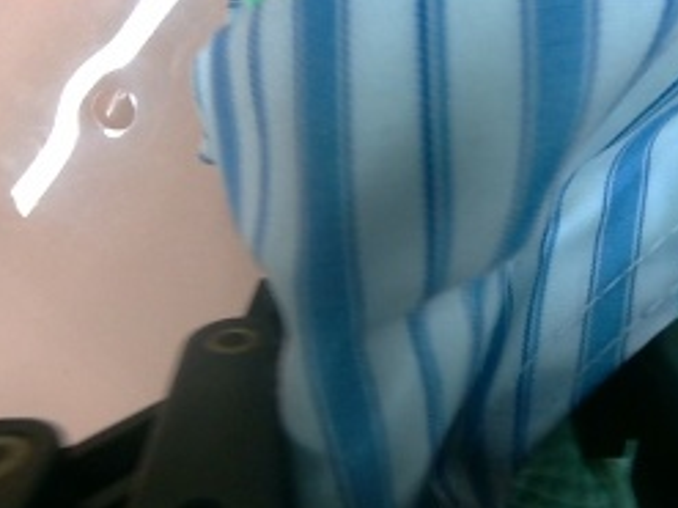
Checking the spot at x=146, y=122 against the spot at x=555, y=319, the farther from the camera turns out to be the spot at x=146, y=122.
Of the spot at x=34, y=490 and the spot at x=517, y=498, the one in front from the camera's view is the spot at x=34, y=490.
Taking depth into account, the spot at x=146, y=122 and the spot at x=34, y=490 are 8 centimeters apart.
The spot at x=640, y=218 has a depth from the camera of 7 centimeters.
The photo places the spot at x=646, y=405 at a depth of 7 centimeters.
